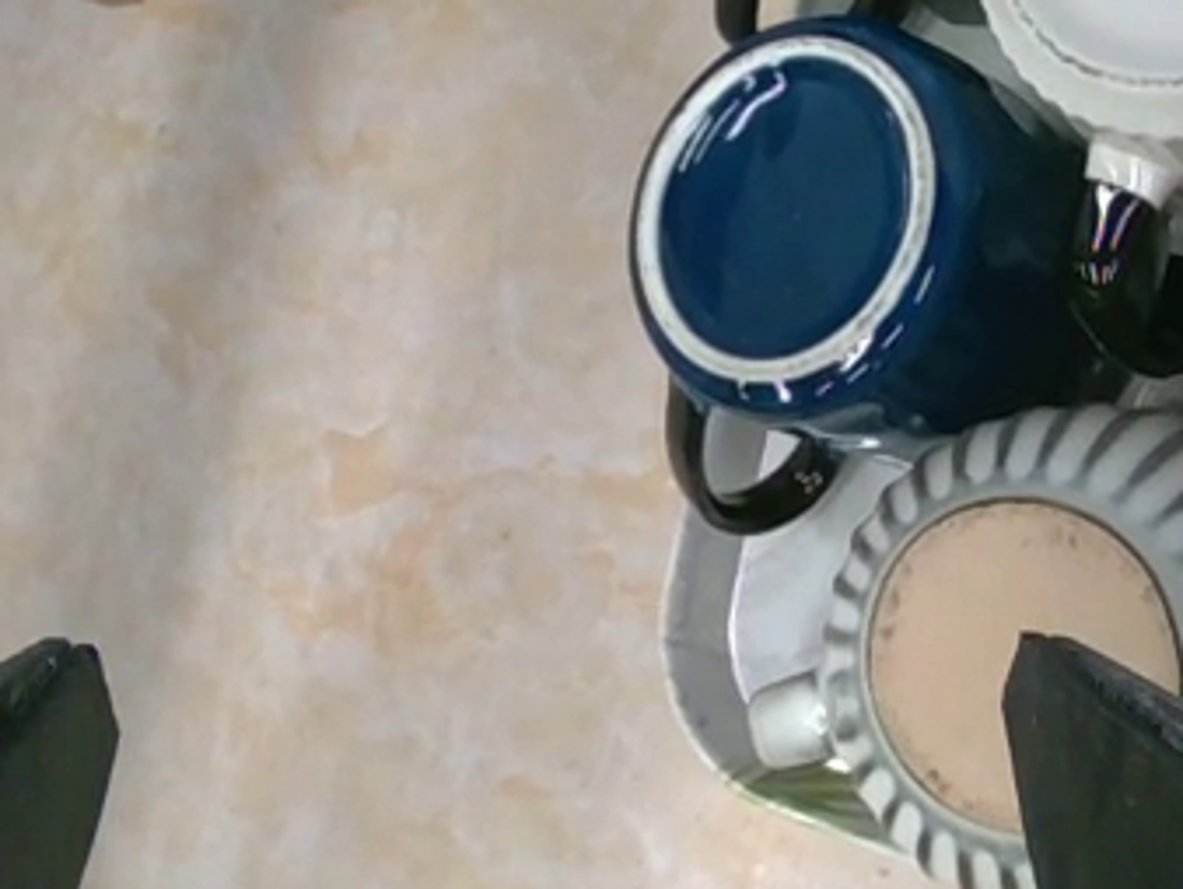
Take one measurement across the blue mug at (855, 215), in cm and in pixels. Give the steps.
Actual size ≈ 8.6 cm
Edge pixels: (814, 18), (903, 439)
Size in pixels = sqrt((903 - 814)^2 + (439 - 18)^2) = 430 px
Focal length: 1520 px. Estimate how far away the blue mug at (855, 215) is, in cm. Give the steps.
Distance from the camera = focal length * actual size / size in pixels = 1520 * 8.6 / 430 = 30.4 cm
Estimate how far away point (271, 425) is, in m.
0.529
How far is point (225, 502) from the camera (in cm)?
53.7
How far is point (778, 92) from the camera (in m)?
0.305
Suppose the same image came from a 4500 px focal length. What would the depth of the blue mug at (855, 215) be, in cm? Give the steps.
Distance from the camera = focal length * actual size / size in pixels = 4500 * 8.6 / 430 = 90.0 cm
